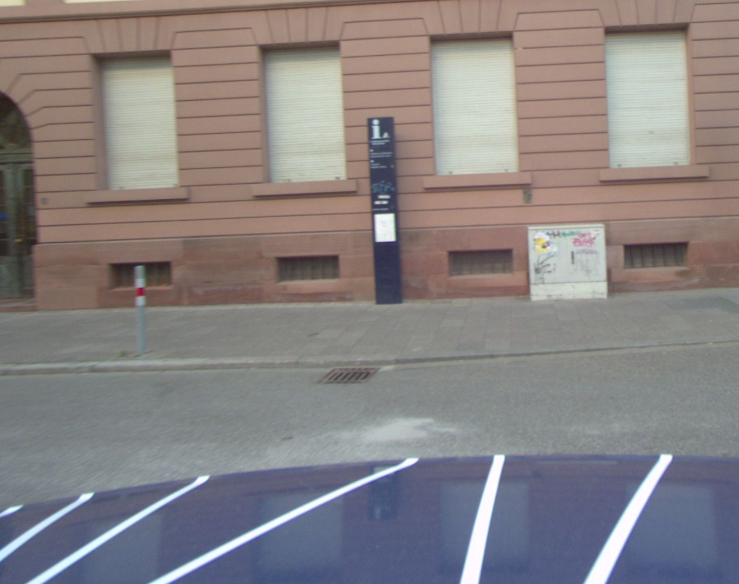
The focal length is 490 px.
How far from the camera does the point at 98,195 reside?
30.0 ft

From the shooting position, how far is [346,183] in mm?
7812

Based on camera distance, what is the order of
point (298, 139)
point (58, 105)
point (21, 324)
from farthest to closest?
point (21, 324), point (58, 105), point (298, 139)

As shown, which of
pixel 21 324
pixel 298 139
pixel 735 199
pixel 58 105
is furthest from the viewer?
pixel 21 324

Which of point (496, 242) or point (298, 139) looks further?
point (298, 139)

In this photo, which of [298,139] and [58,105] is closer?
[298,139]

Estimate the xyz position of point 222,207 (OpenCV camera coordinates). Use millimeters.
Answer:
(-2172, -1369, 8468)

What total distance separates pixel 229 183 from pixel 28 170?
324 cm

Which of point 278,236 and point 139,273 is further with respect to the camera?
point 139,273

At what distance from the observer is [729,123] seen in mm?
5947

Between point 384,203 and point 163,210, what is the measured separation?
3606mm

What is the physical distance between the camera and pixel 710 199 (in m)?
6.30

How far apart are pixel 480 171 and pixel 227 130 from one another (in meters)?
3.97

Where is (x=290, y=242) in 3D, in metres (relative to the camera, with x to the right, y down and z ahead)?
(-1.14, -0.80, 8.29)

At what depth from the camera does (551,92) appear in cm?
668

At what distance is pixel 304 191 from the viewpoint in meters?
7.96

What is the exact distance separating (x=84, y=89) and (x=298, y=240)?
164 inches

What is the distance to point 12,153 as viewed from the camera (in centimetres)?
1014

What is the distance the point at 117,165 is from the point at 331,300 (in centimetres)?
416

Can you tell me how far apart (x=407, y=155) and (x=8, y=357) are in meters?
5.55

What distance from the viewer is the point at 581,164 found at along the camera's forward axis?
22.3ft

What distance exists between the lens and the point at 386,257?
7507 mm

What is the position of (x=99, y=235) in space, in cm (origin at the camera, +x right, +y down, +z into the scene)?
(-407, -98, 916)
